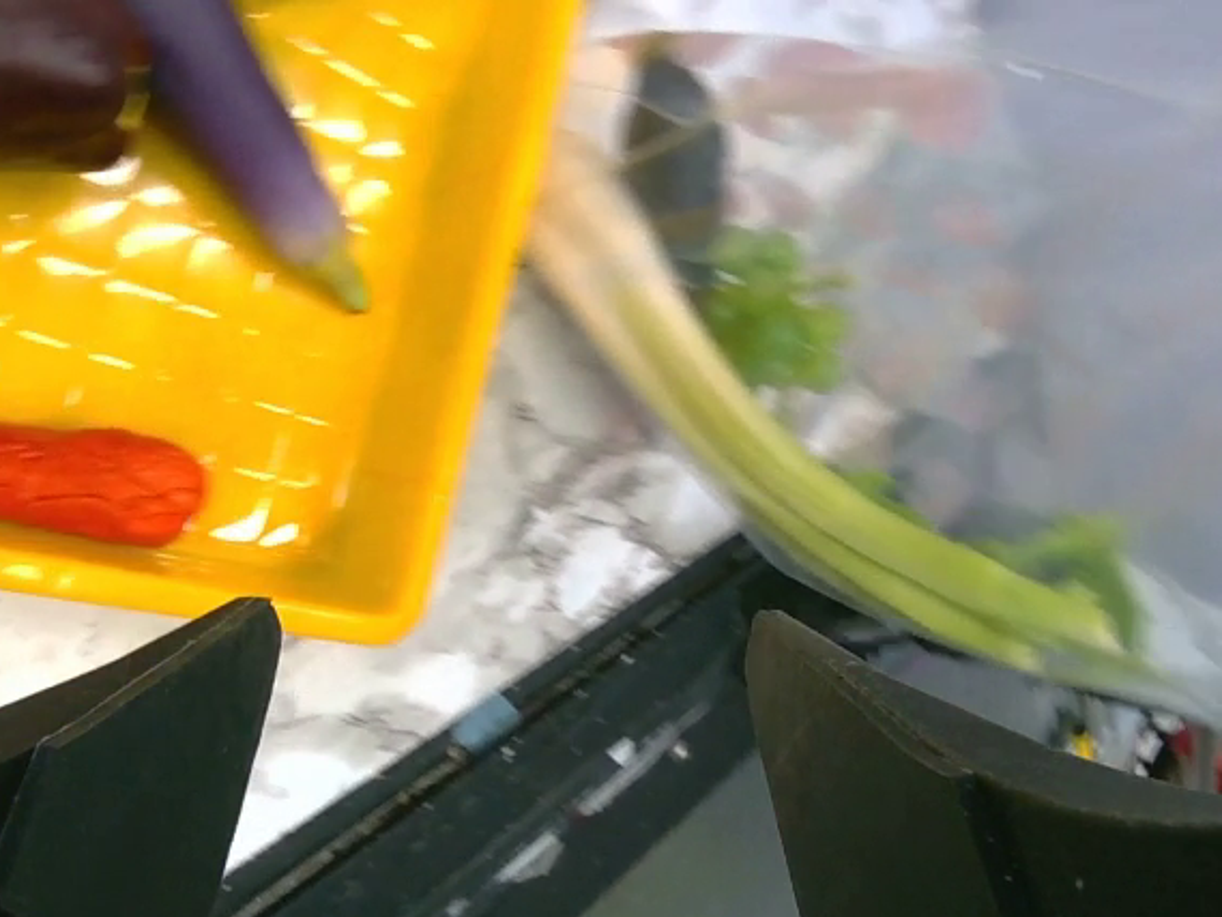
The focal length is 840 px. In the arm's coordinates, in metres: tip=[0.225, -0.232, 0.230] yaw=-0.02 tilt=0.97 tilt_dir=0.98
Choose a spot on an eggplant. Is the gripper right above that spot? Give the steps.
Eggplant: pixel (213, 84)
Spot straight below the gripper: (179, 531)
Offset right in the image ≈ 0.005 m
Offset up in the image ≈ 0.147 m
Image right, in the arm's axes = (cos(yaw), sin(yaw)) = (cos(-0.02), sin(-0.02)) = (1.000, -0.020)
Image up, in the arm's axes = (-sin(yaw), cos(yaw)) = (0.020, 1.000)
Move = offset right × image right + offset up × image up = 0.005 × (1.000, -0.020) + 0.147 × (0.020, 1.000) = (0.008, 0.147) m
Target = tip + move = (0.225, -0.232) + (0.008, 0.147) = (0.233, -0.085) m
Length of the move = √(0.008² + 0.147²) = 0.147 m
Lined up (within 0.02 m)? 0.147 ≥ 0.02, so no
